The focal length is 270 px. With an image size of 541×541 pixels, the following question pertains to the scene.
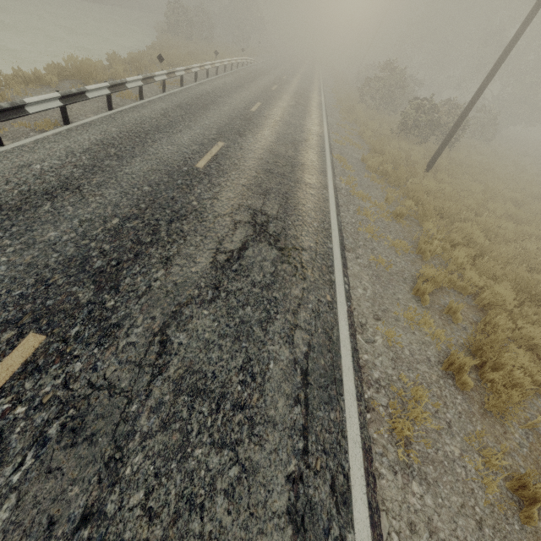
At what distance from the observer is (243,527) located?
88.5 inches

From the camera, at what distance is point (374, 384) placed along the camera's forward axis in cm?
376

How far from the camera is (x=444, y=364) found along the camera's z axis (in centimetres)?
421

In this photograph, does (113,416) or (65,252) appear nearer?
(113,416)

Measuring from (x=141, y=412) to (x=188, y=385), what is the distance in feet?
1.61

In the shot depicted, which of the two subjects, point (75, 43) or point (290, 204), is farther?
point (75, 43)

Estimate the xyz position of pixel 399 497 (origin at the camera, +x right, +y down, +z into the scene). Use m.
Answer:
(1.36, 2.39, 2.85)

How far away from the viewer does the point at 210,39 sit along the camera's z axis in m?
35.0

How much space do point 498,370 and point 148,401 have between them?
5135mm

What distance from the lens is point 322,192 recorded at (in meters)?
7.82

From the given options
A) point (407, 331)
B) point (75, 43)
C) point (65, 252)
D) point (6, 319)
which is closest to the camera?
point (6, 319)

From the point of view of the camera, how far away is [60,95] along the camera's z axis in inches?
254

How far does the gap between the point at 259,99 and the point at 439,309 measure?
46.8ft

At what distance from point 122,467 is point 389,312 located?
175 inches

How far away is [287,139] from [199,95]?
537 centimetres

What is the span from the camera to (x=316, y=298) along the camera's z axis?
4.50 meters

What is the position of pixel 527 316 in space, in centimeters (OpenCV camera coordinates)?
(559, 100, 590)

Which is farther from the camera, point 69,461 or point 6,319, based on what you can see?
point 6,319

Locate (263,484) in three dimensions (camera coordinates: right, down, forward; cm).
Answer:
(-7, 197, 249)

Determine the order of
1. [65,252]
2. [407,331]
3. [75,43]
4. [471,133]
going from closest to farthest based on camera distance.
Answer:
[65,252] < [407,331] < [75,43] < [471,133]
